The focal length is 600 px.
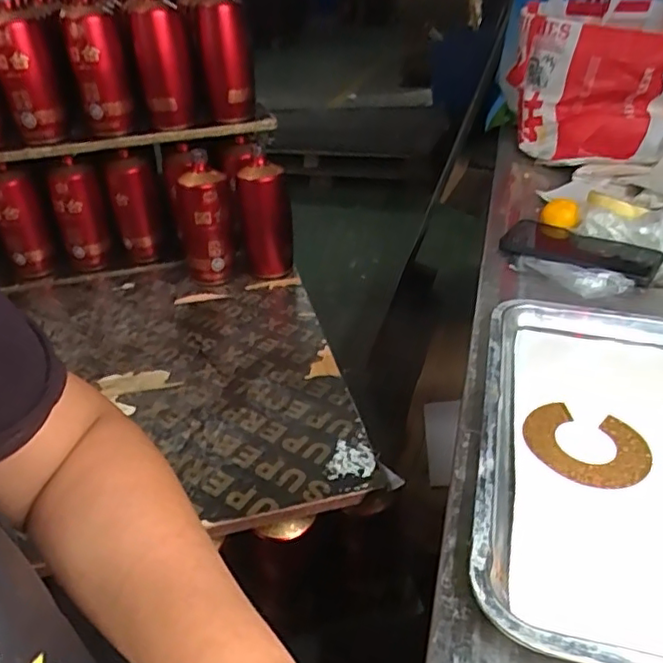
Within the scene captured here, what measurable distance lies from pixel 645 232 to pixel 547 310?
229mm

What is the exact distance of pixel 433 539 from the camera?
3.553 feet

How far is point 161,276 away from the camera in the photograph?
3.496 ft

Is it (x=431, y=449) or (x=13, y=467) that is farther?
(x=431, y=449)

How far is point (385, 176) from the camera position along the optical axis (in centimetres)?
287.6

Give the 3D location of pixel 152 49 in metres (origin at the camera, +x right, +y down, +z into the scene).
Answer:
(-0.277, -0.435, 0.925)

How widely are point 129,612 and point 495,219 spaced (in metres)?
0.969

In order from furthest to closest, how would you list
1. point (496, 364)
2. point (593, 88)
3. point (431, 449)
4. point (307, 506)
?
point (431, 449), point (593, 88), point (307, 506), point (496, 364)

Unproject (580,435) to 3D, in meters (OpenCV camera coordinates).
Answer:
(0.181, 0.076, 0.437)

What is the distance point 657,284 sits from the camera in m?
0.643

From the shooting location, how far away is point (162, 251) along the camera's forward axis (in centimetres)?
110.1

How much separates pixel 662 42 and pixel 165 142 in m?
0.769

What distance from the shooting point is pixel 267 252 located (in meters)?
1.009

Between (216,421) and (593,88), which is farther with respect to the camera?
(593,88)

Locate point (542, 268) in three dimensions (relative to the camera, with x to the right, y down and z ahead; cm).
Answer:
(23.5, -7.0, 67.4)

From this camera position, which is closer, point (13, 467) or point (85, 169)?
point (13, 467)

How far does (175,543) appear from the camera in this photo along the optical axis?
0.272m

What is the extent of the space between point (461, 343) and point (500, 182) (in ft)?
1.567

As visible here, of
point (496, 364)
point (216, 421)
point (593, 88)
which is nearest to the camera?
point (496, 364)

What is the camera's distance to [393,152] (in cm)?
282.6

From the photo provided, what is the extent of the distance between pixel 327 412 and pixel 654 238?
1.377 feet

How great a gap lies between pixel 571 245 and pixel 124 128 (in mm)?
707

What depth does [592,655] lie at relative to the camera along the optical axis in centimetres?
28.1
